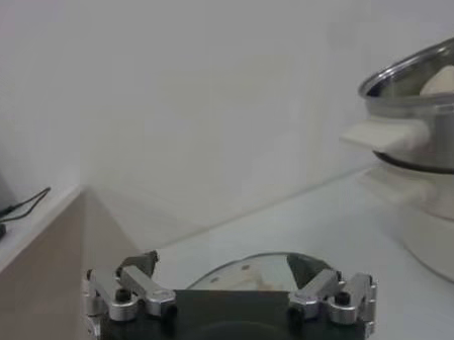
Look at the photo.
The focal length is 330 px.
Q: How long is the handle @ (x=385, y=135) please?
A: About 3.1 in.
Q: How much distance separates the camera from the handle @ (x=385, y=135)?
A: About 11.9 in.
